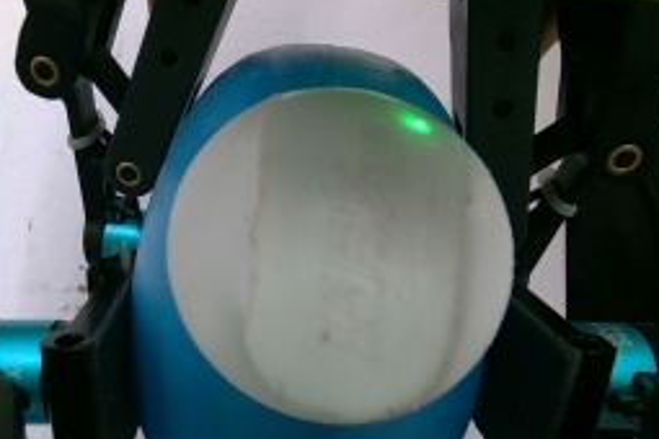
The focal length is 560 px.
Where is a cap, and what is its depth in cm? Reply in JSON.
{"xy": [337, 267], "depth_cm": 6.7}
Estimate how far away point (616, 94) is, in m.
0.107
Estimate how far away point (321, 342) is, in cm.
6.8
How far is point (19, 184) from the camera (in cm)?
29.4
